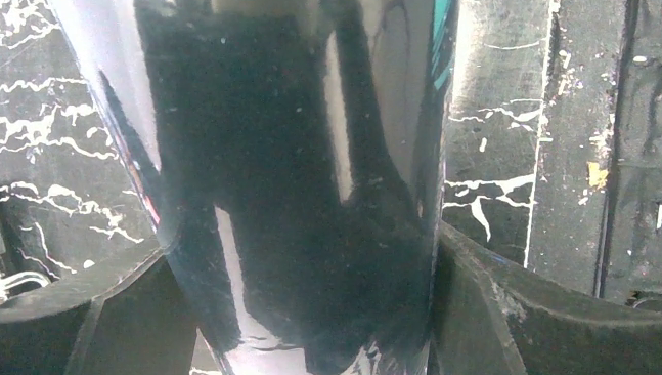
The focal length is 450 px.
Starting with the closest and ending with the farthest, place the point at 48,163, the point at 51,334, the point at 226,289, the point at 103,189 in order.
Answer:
the point at 51,334 < the point at 226,289 < the point at 103,189 < the point at 48,163

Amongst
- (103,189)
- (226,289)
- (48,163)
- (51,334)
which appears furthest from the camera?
(48,163)

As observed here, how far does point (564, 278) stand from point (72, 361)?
9.31 inches

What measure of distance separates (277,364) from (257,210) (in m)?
0.043

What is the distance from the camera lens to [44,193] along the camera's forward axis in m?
0.377

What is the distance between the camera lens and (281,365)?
0.325 ft

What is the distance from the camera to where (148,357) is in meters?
0.097

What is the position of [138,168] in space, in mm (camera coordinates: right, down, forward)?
(-33, -3, 75)

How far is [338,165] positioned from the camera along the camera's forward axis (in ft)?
0.240

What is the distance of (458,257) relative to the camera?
4.32 inches

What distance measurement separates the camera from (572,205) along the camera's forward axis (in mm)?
233

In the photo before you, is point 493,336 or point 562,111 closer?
point 493,336

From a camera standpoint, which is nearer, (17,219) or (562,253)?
(562,253)

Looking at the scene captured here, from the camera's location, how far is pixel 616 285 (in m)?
0.227

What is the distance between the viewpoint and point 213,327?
9.9cm

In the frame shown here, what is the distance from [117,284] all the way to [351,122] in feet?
0.180

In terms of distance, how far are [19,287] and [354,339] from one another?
382 millimetres

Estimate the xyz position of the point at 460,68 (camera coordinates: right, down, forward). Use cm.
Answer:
(7.1, -6.5, 24.2)

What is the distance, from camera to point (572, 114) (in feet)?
0.751

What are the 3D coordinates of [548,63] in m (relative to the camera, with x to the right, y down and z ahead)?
(0.113, -0.064, 0.228)

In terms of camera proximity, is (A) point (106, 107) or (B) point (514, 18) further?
(B) point (514, 18)

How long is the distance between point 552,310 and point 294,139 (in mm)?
48

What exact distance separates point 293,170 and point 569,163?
207mm
